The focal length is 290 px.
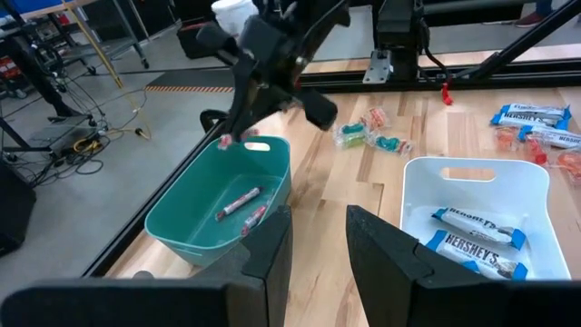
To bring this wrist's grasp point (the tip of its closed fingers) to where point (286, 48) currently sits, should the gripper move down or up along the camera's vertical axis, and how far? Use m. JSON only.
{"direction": "up", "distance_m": 0.136}

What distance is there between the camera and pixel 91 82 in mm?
4325

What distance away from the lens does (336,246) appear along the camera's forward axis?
376mm

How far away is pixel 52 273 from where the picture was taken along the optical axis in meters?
1.653

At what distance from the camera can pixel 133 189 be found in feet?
6.930

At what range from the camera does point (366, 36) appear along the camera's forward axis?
3.225m

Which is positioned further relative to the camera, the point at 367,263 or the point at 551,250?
the point at 551,250

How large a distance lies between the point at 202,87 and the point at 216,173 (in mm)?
3087

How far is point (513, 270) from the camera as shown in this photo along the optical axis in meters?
0.294

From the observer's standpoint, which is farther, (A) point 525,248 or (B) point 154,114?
(B) point 154,114

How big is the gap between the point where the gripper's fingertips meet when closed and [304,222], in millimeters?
315

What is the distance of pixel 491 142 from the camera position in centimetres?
45.7

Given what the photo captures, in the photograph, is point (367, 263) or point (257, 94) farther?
point (257, 94)

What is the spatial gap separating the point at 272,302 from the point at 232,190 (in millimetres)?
443

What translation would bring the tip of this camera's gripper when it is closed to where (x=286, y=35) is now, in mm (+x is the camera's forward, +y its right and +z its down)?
(178, -17, -147)

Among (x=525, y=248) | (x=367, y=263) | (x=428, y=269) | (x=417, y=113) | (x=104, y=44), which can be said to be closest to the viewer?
(x=428, y=269)

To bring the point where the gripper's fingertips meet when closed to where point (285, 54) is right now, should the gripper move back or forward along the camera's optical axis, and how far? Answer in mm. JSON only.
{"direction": "forward", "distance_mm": 183}

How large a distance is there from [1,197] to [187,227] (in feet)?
7.622

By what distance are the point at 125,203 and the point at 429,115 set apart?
2.063 m

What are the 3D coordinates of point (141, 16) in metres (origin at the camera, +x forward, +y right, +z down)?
(4.758, -2.483, -2.440)

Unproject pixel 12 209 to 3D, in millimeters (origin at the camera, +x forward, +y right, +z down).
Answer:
(1962, -1892, 291)

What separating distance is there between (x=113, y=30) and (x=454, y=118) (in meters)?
4.892

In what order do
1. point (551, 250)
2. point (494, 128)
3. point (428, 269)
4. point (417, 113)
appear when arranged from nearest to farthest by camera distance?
point (428, 269) → point (551, 250) → point (494, 128) → point (417, 113)

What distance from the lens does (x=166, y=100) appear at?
3.264 m

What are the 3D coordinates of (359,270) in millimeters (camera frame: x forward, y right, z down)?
(89, 20, 32)

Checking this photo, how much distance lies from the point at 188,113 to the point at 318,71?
2377 millimetres

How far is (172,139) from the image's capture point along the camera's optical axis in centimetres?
255.7
